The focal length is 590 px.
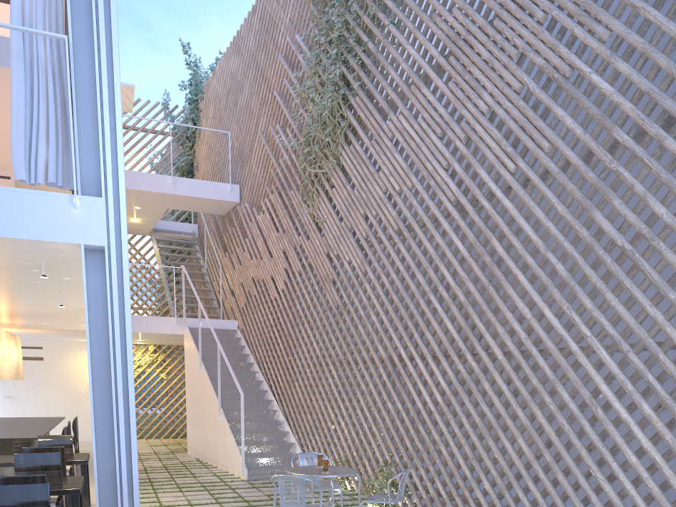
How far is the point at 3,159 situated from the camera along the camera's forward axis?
5525 millimetres

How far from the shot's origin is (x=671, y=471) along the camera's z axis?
195 cm

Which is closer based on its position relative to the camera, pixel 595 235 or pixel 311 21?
pixel 595 235

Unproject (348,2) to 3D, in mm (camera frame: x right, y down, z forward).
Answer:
(68, -1478, 4600)

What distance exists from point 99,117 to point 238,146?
14.5 ft

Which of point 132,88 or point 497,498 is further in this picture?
point 132,88

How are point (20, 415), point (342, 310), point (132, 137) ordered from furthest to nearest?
1. point (132, 137)
2. point (20, 415)
3. point (342, 310)

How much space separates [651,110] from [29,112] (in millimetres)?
2234

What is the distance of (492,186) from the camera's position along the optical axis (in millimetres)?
3063

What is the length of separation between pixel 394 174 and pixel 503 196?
0.99 metres

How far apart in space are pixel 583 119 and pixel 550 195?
29cm

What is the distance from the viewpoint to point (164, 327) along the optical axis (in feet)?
19.8

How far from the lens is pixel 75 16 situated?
8.20 ft

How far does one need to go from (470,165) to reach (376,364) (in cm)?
129

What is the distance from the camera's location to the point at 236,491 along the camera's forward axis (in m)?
3.76

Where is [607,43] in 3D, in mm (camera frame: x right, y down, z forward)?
(1638, -1177, 4287)

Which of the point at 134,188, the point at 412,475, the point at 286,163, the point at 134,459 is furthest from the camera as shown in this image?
the point at 134,188

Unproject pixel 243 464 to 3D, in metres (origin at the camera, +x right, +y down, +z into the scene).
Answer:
(-0.73, 1.52, 4.23)

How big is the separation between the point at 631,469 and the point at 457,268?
1643 mm

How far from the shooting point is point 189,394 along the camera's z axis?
5815 mm

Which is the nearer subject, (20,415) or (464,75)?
(464,75)

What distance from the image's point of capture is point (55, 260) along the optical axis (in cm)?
255

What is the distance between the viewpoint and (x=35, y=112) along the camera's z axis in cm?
242
